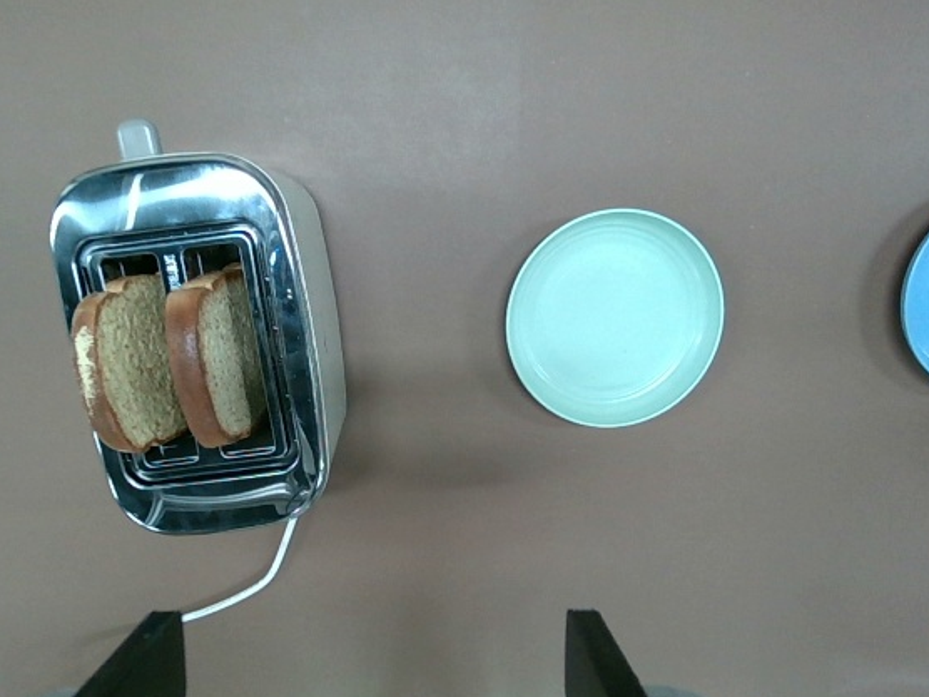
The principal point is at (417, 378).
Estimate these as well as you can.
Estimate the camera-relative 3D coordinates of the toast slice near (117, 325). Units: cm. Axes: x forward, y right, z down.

(38.6, -18.0, -3.2)

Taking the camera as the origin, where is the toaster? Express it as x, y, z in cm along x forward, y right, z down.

(39.4, -14.8, -9.9)

